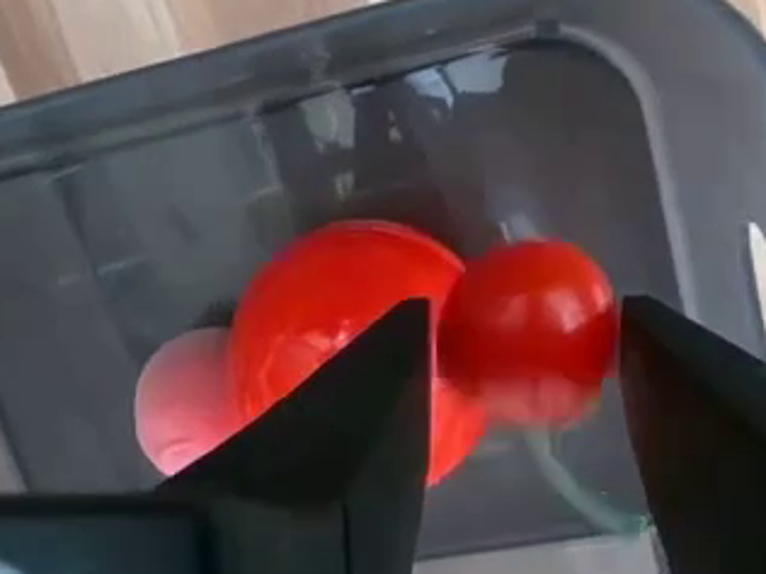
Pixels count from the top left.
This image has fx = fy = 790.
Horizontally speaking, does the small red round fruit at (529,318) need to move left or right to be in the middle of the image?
left
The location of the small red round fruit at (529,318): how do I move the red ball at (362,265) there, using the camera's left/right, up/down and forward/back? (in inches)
right by 1.0 inches; down by 0.1 inches; back by 1.8 inches
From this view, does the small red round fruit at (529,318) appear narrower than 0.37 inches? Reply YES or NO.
NO
